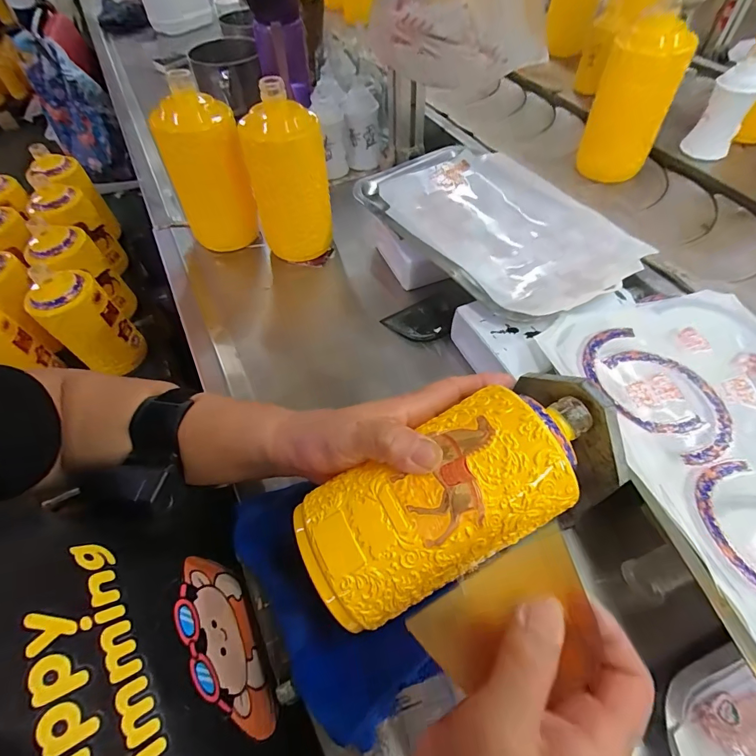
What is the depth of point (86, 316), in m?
0.549
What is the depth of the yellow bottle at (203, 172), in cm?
50.1
